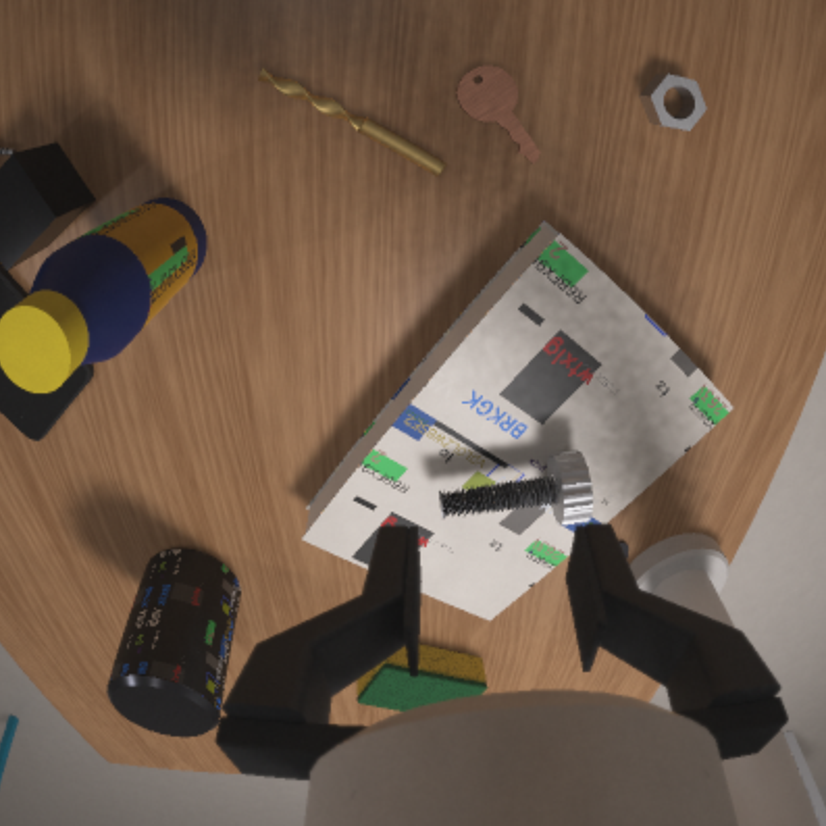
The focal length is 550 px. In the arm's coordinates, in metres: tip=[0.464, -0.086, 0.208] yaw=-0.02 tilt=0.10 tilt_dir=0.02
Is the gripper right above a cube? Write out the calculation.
Cube: at (30, 202)
Where the gripper would land: (437, 297)
Offset right in the picture ~ -0.179 m
Offset up in the picture ~ 0.083 m
Picture right, in the arm's axes = (cos(yaw), sin(yaw)) = (cos(-0.02), sin(-0.02)) = (1.000, -0.020)
Picture up, in the arm's axes = (-sin(yaw), cos(yaw)) = (0.020, 1.000)
Move = offset right * picture right + offset up * picture up = -0.179 * (1.000, -0.020) + 0.083 * (0.020, 1.000) = (-0.177, 0.087) m
Goal = tip + move = (0.464, -0.086) + (-0.177, 0.087) = (0.287, 0.001) m
Distance to move = sqrt((-0.177)**2 + 0.087**2) = 0.197 m
Lined up (within 0.02 m)? 0.197 >= 0.02, so no
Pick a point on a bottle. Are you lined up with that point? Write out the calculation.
Bottle: at (100, 292)
Where the gripper would land: (437, 297)
Offset right in the picture ~ -0.117 m
Offset up in the picture ~ 0.050 m
Picture right, in the arm's axes = (cos(yaw), sin(yaw)) = (cos(-0.02), sin(-0.02)) = (1.000, -0.020)
Picture up, in the arm's axes = (-sin(yaw), cos(yaw)) = (0.020, 1.000)
Move = offset right * picture right + offset up * picture up = -0.117 * (1.000, -0.020) + 0.050 * (0.020, 1.000) = (-0.116, 0.052) m
Goal = tip + move = (0.464, -0.086) + (-0.116, 0.052) = (0.348, -0.034) m
Distance to move = sqrt((-0.116)**2 + 0.052**2) = 0.127 m
Lined up (within 0.02 m)? 0.127 >= 0.02, so no
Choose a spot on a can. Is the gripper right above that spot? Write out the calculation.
Can: at (177, 646)
Where the gripper would land: (437, 297)
Offset right in the picture ~ -0.164 m
Offset up in the picture ~ -0.160 m
Picture right, in the arm's axes = (cos(yaw), sin(yaw)) = (cos(-0.02), sin(-0.02)) = (1.000, -0.020)
Picture up, in the arm's axes = (-sin(yaw), cos(yaw)) = (0.020, 1.000)
Move = offset right * picture right + offset up * picture up = -0.164 * (1.000, -0.020) + (-0.160) * (0.020, 1.000) = (-0.167, -0.157) m
Goal = tip + move = (0.464, -0.086) + (-0.167, -0.157) = (0.297, -0.243) m
Distance to move = sqrt((-0.167)**2 + (-0.157)**2) = 0.229 m
Lined up (within 0.02 m)? 0.229 >= 0.02, so no
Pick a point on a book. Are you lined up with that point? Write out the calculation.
Book: at (508, 417)
Where the gripper would land: (437, 297)
Offset right in the picture ~ 0.033 m
Offset up in the picture ~ -0.055 m
Picture right, in the arm's axes = (cos(yaw), sin(yaw)) = (cos(-0.02), sin(-0.02)) = (1.000, -0.020)
Picture up, in the arm's axes = (-sin(yaw), cos(yaw)) = (0.020, 1.000)
Move = offset right * picture right + offset up * picture up = 0.033 * (1.000, -0.020) + (-0.055) * (0.020, 1.000) = (0.032, -0.056) m
Goal = tip + move = (0.464, -0.086) + (0.032, -0.056) = (0.496, -0.142) m
Distance to move = sqrt(0.032**2 + (-0.056)**2) = 0.064 m
Lined up (within 0.02 m)? 0.064 >= 0.02, so no
